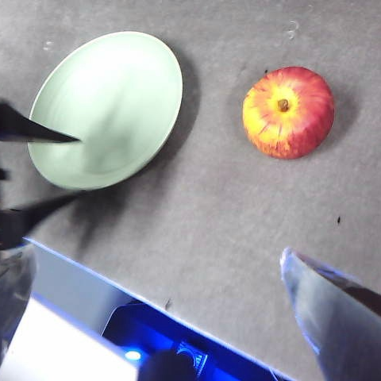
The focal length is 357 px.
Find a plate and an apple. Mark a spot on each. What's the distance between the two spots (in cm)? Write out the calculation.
Plate: pixel (116, 103), depth ≈ 43.1 cm
Apple: pixel (289, 111), depth ≈ 27.7 cm
Gap across the image ≈ 16.0 cm
Depth gap = 43.1 − 27.7 = 15.4 cm
Total distance = √(gap across the image² + depth gap²) = √(16.0² + 15.4²) = 22.2 cm
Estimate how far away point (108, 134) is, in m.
0.419
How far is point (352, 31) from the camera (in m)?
0.343
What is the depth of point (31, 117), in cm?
44.2
